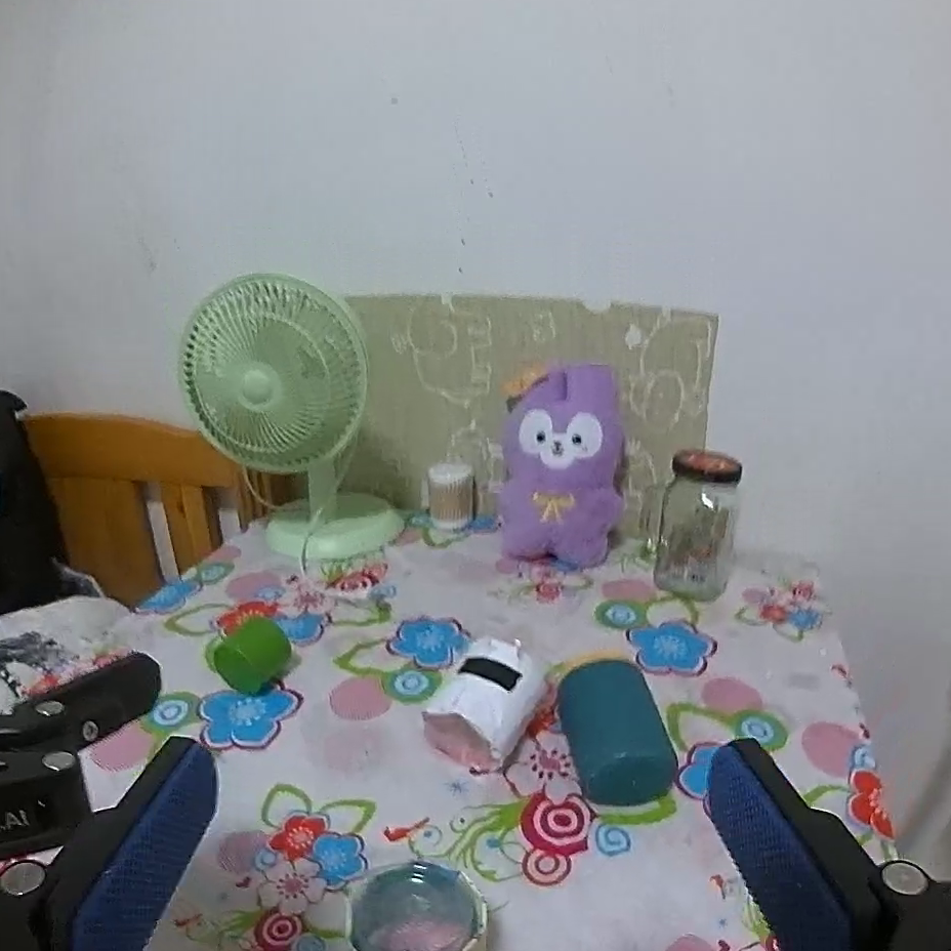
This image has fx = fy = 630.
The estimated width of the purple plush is 13.2 centimeters.
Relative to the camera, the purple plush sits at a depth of 66.9 centimeters.
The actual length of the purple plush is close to 23.2 centimeters.
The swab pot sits 77.6 centimeters from the camera.
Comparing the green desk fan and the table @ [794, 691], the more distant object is the green desk fan.
